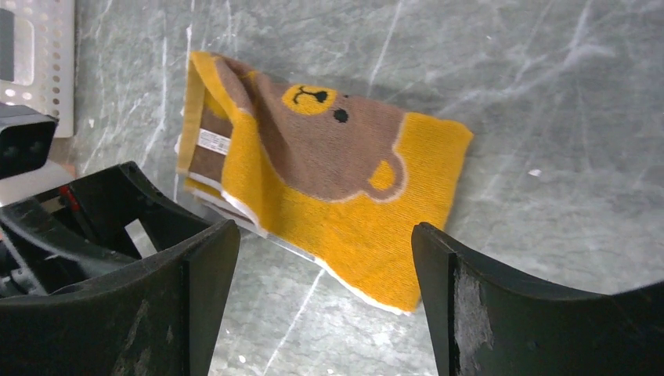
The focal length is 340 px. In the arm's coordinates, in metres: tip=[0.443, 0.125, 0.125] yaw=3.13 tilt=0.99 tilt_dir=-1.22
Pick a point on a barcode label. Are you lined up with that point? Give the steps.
Barcode label: pixel (213, 141)
Spot straight below the gripper: (391, 217)
Error right in the picture ≈ -0.172 m
Error up in the picture ≈ 0.064 m
Picture right, in the arm's axes = (cos(yaw), sin(yaw)) = (cos(3.13), sin(3.13)) = (-1.000, 0.012)
Picture up, in the arm's axes = (-sin(yaw), cos(yaw)) = (-0.012, -1.000)
Move = error right × picture right + error up × picture up = -0.172 × (-1.000, 0.012) + 0.064 × (-0.012, -1.000) = (0.171, -0.066) m
Goal = tip + move = (0.443, 0.125) + (0.171, -0.066) = (0.614, 0.059) m
Distance to move = √(0.171² + (-0.066)²) = 0.183 m
Lined up (within 0.02 m)? 0.183 ≥ 0.02, so no
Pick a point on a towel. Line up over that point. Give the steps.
Towel: pixel (328, 166)
Spot straight below the gripper: (391, 217)
Error right in the picture ≈ -0.048 m
Error up in the picture ≈ 0.036 m
Picture right, in the arm's axes = (cos(yaw), sin(yaw)) = (cos(3.13), sin(3.13)) = (-1.000, 0.012)
Picture up, in the arm's axes = (-sin(yaw), cos(yaw)) = (-0.012, -1.000)
Move = error right × picture right + error up × picture up = -0.048 × (-1.000, 0.012) + 0.036 × (-0.012, -1.000) = (0.048, -0.037) m
Goal = tip + move = (0.443, 0.125) + (0.048, -0.037) = (0.491, 0.088) m
Distance to move = √(0.048² + (-0.037)²) = 0.061 m
Lined up to begin with (within 0.02 m)? 0.061 ≥ 0.02, so no
